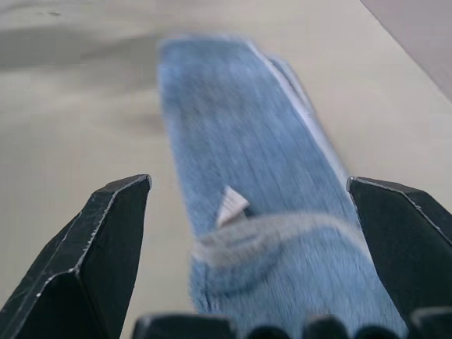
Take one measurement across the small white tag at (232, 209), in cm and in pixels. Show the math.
Real span ≈ 1.5 cm
Edge pixels: (220, 206), (244, 213)
Span in the image = sqrt((244 - 220)^2 + (213 - 206)^2) = 25 px
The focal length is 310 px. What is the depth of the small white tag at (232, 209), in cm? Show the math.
Distance from the camera = focal length * real span / span in the image = 310 * 1.5 / 25 = 18.6 cm
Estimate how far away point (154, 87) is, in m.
0.249
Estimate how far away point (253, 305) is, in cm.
16.0
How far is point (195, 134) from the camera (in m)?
0.223
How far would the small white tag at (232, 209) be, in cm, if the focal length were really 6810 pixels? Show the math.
Distance from the camera = focal length * real span / span in the image = 6810 * 1.5 / 25 = 408.6 cm
